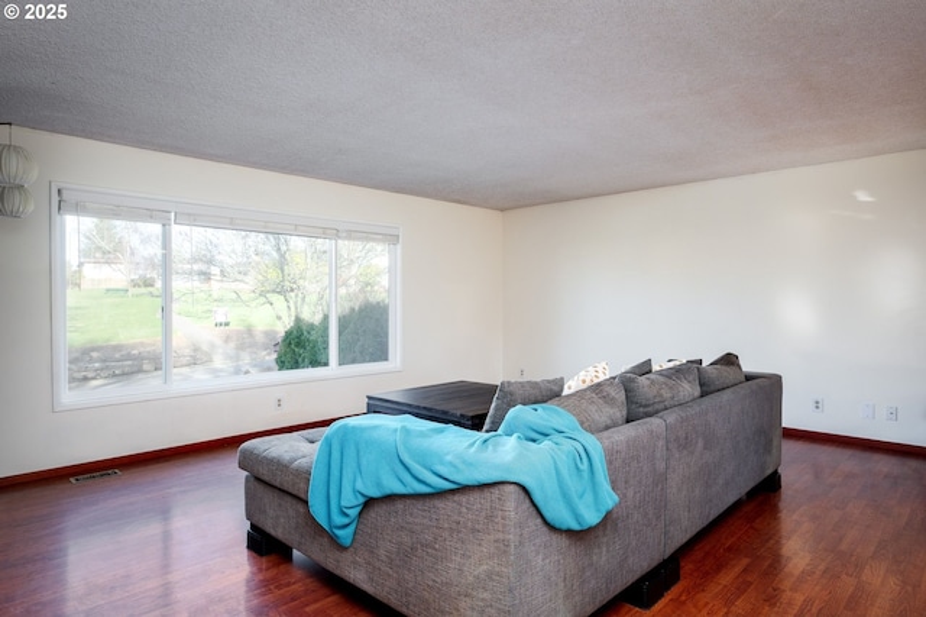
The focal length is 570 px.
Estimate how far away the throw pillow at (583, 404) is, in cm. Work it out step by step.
Edge pixels: (549, 404), (617, 379)
Real size ≈ 28.7 cm
Size in the image = √((617 − 549)² + (404 − 379)²) = 72 px
Depth = focal length × real size / size in the image = 570 × 28.7 / 72 = 227.2 cm
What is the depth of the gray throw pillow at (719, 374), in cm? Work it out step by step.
Edge pixels: (699, 380), (741, 365)
Real size ≈ 24.7 cm
Size in the image = √((741 − 699)² + (380 − 365)²) = 45 px
Depth = focal length × real size / size in the image = 570 × 24.7 / 45 = 312.9 cm
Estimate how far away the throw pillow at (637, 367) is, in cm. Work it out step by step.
Edge pixels: (619, 375), (652, 360)
Real size ≈ 19.1 cm
Size in the image = √((652 − 619)² + (375 − 360)²) = 36 px
Depth = focal length × real size / size in the image = 570 × 19.1 / 36 = 302.4 cm
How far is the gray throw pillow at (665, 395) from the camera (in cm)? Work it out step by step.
Edge pixels: (625, 399), (700, 384)
Real size ≈ 33.8 cm
Size in the image = √((700 − 625)² + (399 − 384)²) = 76 px
Depth = focal length × real size / size in the image = 570 × 33.8 / 76 = 253.5 cm
